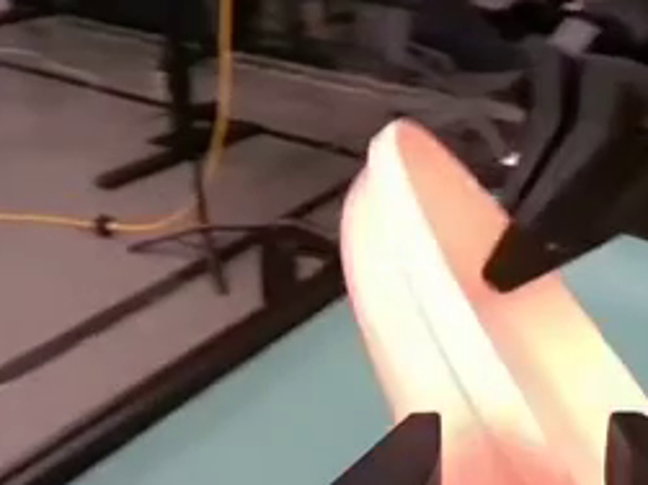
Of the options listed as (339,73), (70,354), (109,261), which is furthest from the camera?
(339,73)

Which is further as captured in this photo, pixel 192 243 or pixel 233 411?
pixel 192 243

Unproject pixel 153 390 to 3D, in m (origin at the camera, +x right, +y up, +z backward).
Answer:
(-0.091, -0.082, -0.469)

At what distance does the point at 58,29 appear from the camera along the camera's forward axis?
5119 millimetres

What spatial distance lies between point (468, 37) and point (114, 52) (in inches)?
90.99

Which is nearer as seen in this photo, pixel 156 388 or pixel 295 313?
pixel 156 388

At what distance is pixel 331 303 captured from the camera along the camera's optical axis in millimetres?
566

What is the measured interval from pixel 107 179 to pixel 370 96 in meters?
1.354

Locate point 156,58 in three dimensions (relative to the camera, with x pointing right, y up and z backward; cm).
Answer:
(-84.9, 95.2, -458.8)

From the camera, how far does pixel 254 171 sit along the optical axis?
3.254 meters

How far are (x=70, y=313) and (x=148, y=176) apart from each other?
100.0 centimetres

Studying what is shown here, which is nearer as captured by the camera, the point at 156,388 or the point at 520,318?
the point at 520,318

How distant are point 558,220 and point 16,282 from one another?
243.6 centimetres

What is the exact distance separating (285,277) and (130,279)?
1972 mm

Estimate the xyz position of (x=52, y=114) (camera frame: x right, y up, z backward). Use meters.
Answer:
(-1.147, 0.542, -3.844)

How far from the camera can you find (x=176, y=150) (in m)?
3.433

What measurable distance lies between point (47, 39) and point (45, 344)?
318.3 centimetres

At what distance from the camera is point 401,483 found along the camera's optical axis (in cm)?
8.0

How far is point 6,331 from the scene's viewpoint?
2.260 metres

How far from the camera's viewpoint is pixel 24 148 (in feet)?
11.439

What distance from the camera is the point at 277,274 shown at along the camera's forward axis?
606 mm

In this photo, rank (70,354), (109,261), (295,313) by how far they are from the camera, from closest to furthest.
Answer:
(295,313)
(70,354)
(109,261)

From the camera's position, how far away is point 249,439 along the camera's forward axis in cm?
44.4
